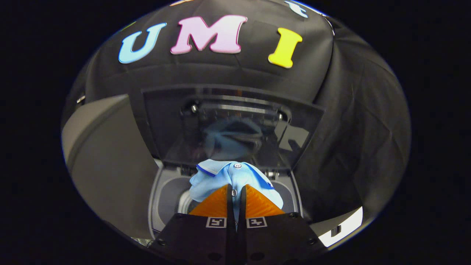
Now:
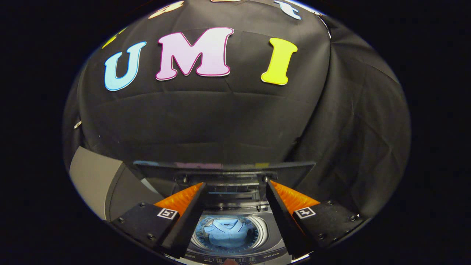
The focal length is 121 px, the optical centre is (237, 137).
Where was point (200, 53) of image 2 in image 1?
[215, 33]
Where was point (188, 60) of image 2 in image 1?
[203, 38]
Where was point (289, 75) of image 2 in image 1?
[293, 60]
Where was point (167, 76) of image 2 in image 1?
[182, 50]
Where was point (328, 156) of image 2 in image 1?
[329, 140]
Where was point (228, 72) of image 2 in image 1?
[239, 50]
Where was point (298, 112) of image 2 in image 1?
[301, 95]
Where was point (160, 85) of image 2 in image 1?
[173, 58]
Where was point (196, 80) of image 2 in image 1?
[208, 55]
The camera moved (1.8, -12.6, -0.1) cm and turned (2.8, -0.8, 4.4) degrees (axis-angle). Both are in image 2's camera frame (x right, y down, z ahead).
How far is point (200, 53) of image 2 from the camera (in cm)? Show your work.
In image 1: (215, 33)
Lens distortion: too large to triangulate
Estimated depth ≈ 37.7 cm
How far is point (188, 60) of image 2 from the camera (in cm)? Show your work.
In image 1: (203, 38)
Lens distortion: too large to triangulate
Estimated depth ≈ 38.6 cm
